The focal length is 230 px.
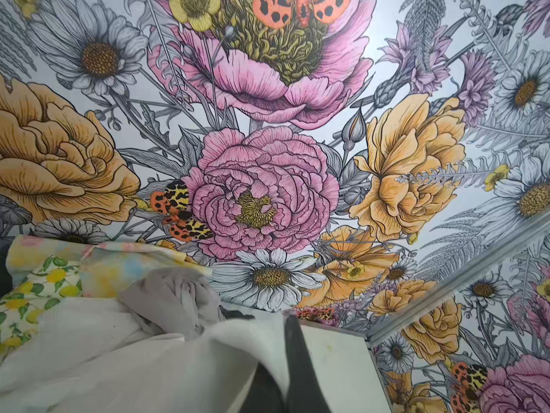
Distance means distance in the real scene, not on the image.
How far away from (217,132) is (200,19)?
14.9 centimetres

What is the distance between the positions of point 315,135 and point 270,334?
0.391 metres

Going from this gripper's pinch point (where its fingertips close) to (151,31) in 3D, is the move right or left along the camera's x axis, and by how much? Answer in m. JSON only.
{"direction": "left", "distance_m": 0.169}

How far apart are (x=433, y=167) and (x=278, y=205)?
35.7 cm

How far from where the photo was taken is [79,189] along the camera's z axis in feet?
1.444

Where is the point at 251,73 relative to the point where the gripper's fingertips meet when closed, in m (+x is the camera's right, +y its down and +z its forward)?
(-0.040, -0.242, 0.261)

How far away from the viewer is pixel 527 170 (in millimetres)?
532

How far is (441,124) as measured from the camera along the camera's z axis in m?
0.442

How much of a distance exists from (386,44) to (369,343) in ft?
3.214

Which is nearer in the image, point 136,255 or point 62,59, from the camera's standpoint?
point 62,59

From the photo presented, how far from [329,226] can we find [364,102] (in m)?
0.278

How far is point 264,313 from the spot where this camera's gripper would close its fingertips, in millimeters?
694

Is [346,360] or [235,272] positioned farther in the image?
[346,360]

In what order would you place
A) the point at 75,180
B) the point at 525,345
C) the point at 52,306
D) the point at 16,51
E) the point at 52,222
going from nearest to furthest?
the point at 16,51 < the point at 52,306 < the point at 75,180 < the point at 52,222 < the point at 525,345

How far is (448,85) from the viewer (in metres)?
0.399

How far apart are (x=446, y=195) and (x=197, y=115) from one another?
58.8cm

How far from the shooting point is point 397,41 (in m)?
0.351

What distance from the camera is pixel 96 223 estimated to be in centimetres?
48.9

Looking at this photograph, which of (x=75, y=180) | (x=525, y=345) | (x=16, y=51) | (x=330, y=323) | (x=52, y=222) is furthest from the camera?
(x=330, y=323)

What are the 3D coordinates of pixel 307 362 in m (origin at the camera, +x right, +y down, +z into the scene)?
(0.011, 0.046, 0.075)

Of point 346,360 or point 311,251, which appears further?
point 346,360

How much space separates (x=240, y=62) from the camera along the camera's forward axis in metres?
0.347

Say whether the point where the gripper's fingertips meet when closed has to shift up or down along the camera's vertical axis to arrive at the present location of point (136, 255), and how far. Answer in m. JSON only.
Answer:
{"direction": "down", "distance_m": 0.047}

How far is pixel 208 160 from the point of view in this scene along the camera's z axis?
435 mm

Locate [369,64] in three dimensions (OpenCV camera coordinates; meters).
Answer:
(0.155, -0.217, 0.366)

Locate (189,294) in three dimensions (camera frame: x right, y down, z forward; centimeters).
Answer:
(-15.6, 15.1, 44.1)

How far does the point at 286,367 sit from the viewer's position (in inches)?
2.74
